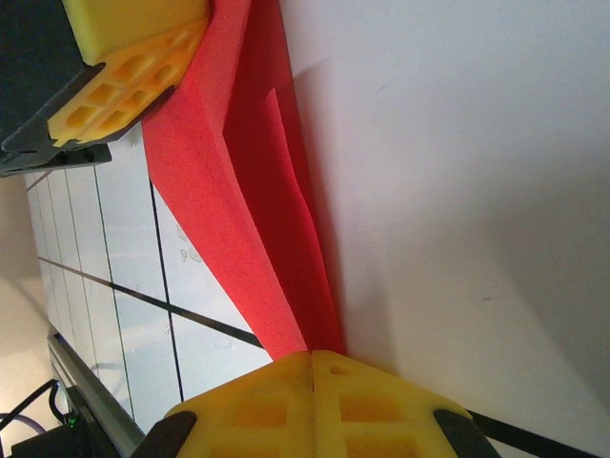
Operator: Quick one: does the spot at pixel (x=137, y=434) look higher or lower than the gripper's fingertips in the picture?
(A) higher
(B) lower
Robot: B
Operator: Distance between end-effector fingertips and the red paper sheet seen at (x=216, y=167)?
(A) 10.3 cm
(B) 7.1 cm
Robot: B
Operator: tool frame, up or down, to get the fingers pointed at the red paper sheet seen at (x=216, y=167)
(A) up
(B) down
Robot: A
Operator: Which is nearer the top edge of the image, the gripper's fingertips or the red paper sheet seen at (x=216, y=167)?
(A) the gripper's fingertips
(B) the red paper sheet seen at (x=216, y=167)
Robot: B
